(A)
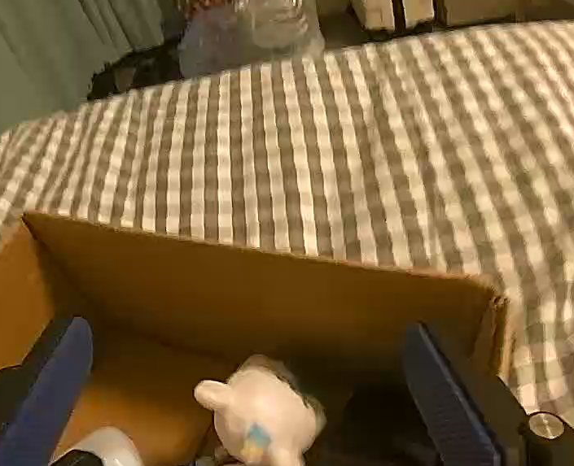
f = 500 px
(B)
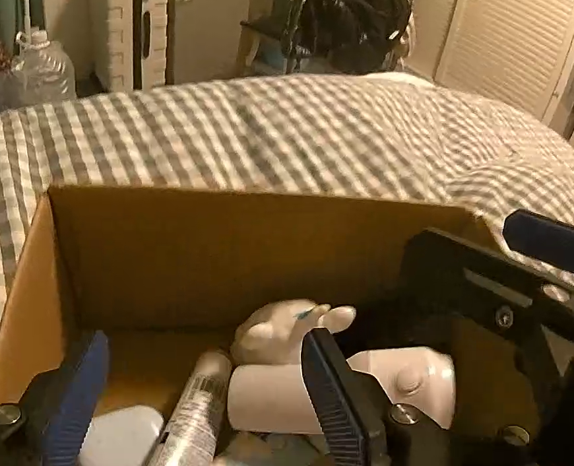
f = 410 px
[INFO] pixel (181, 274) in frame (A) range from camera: 20.7 cm.
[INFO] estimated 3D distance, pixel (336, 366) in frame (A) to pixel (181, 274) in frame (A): 8.1 cm.
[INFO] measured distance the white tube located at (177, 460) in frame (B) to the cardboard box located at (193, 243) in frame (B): 9.8 cm.
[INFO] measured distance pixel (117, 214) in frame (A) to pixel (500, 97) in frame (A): 28.5 cm.
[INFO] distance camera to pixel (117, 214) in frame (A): 34.2 cm.
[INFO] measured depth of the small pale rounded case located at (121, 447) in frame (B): 15.4 cm.
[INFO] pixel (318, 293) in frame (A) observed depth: 18.7 cm.
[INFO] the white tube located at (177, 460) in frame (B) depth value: 15.0 cm.
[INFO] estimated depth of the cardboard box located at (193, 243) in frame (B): 17.7 cm.
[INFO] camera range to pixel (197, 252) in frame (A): 19.2 cm.
